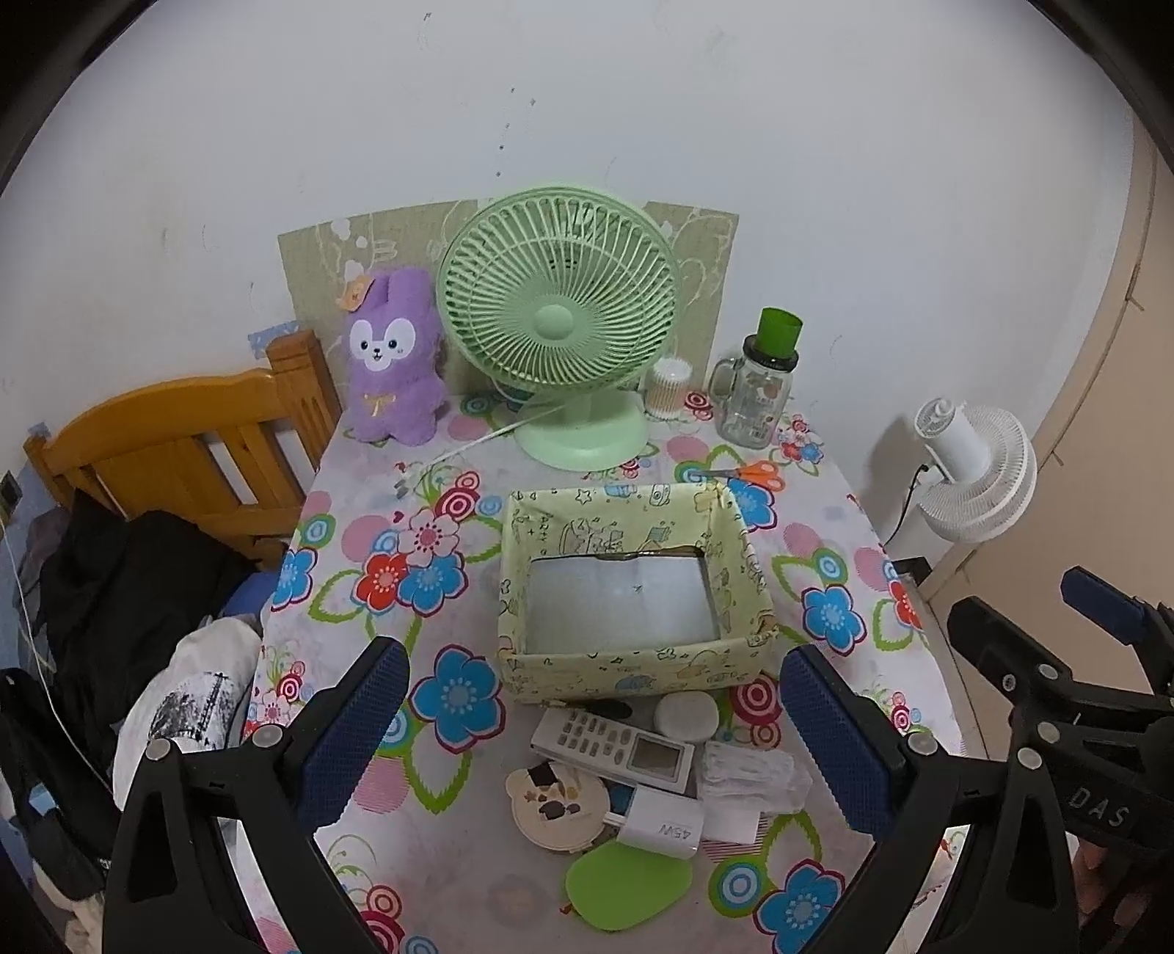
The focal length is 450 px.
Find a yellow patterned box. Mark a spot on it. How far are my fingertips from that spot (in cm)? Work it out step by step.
Where the fingertips would meet: at (590, 629), depth ≈ 13.1 cm
Yellow patterned box: at (654, 518), depth ≈ 40.0 cm
Ahead = object depth - fingertip depth = 40.0 - 13.1 = 26.9 cm
Right of the fingertips ≈ 5.7 cm
Down from the fingertips ≈ -2.9 cm
Total distance = √(ahead² + right² + down²) = √(26.9² + 5.7² + (-2.9)²) = 27.6 cm
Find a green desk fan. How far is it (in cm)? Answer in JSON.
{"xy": [560, 282], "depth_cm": 31.9}
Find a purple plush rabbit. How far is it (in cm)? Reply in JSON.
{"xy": [393, 329], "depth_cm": 46.5}
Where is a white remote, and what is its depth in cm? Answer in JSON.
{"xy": [613, 750], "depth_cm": 30.3}
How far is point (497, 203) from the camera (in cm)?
28.6
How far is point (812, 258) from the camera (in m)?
0.513
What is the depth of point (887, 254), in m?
0.498
